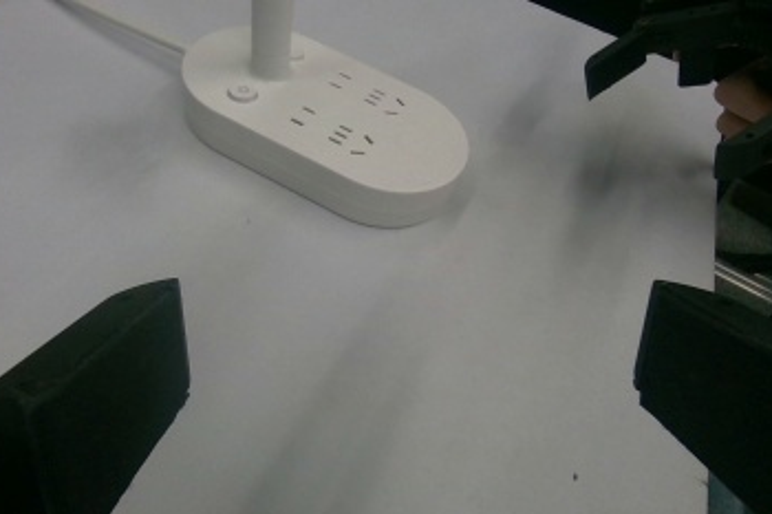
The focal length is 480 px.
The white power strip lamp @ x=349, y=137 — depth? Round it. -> 27 cm
